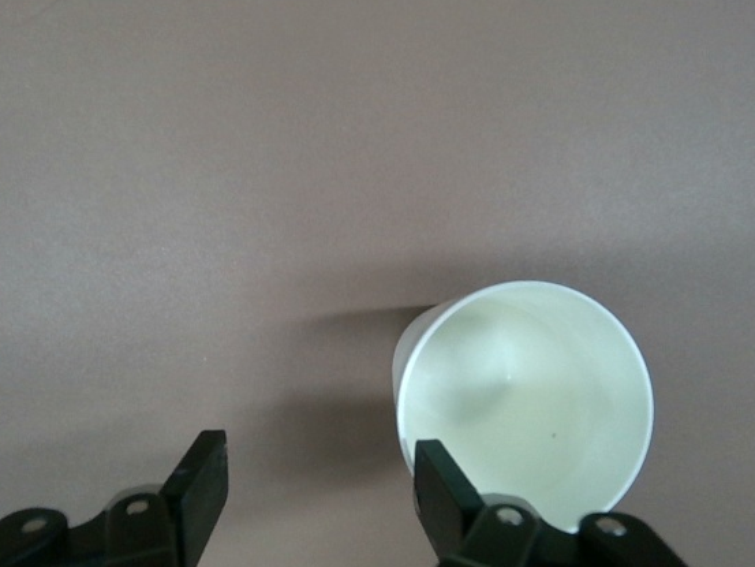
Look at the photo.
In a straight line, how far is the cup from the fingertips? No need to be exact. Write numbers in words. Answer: ten centimetres
